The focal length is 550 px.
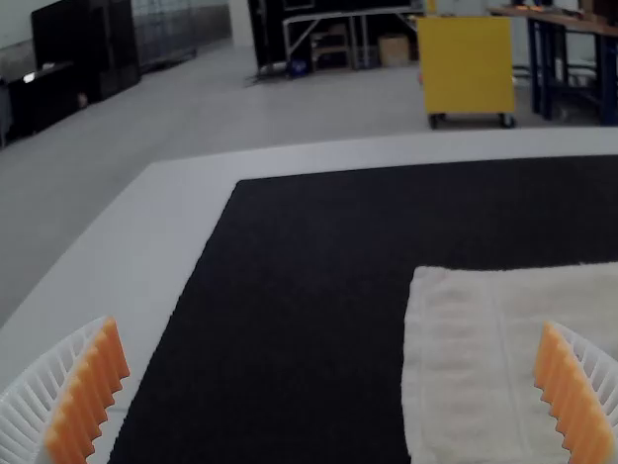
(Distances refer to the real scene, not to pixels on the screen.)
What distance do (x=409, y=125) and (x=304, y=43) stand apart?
3.338 m

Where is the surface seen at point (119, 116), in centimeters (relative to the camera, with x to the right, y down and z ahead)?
(-233.9, -142.2, 617.2)

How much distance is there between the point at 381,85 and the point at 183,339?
17.957ft

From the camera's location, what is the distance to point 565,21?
296.7 centimetres

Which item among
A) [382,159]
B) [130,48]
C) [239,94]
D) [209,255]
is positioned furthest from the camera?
[130,48]

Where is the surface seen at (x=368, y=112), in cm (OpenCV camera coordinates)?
(49.7, -101.7, 452.8)

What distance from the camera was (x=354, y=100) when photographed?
5015 mm

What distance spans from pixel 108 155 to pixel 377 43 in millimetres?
3808

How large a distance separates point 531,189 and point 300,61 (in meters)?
6.404

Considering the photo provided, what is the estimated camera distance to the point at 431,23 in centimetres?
349.1

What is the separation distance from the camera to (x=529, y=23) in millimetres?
3933

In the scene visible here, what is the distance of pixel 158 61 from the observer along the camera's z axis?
27.280 feet

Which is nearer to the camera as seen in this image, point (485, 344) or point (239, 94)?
point (485, 344)

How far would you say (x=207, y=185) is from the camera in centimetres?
92.3

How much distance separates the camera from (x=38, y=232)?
310.4 centimetres

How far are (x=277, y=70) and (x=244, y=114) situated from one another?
7.248 ft

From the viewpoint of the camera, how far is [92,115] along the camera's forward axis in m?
6.530

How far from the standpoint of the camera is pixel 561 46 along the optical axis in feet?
14.604

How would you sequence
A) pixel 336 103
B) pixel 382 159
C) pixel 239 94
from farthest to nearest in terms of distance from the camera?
pixel 239 94, pixel 336 103, pixel 382 159

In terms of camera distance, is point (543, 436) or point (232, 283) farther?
point (232, 283)

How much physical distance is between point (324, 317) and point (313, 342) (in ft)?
0.131

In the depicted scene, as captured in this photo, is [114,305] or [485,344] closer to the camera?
[485,344]

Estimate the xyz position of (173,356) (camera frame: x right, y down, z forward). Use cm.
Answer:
(-12.6, 11.4, 47.8)
